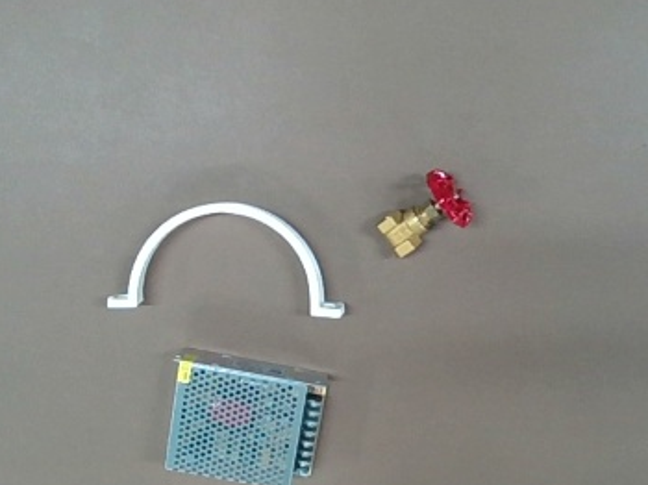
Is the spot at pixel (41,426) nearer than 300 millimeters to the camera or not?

No.

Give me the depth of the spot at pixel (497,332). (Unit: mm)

Around 617 millimeters.

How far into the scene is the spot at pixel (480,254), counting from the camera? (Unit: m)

Around 0.610 meters.

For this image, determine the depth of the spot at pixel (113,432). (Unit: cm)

Around 64.4 centimeters.

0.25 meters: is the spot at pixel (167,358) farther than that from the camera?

Yes.

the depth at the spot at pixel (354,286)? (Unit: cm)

Around 61.9 centimeters.

